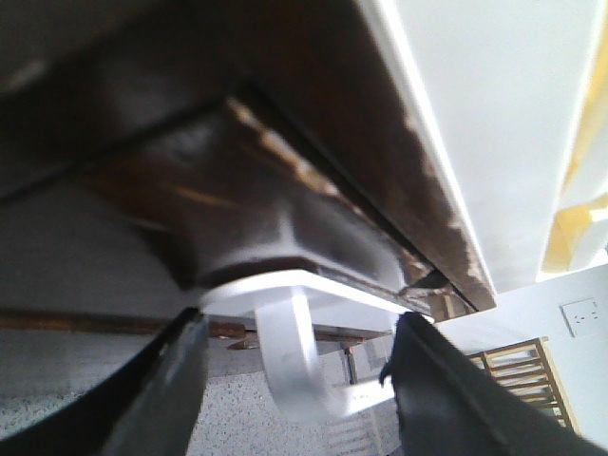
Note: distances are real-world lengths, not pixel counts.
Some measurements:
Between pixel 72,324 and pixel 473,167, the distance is ten centimetres.
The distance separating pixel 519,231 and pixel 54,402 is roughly twenty-three centimetres.
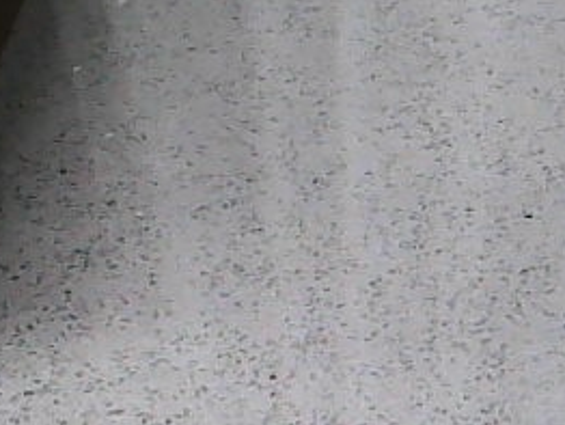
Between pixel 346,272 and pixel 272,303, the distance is three centimetres.
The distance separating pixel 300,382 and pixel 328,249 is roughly six centimetres.
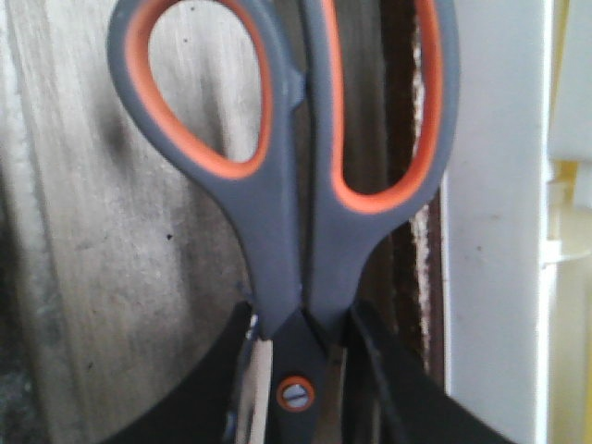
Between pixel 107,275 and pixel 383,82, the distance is eleven centimetres.
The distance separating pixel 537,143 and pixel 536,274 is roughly three centimetres.
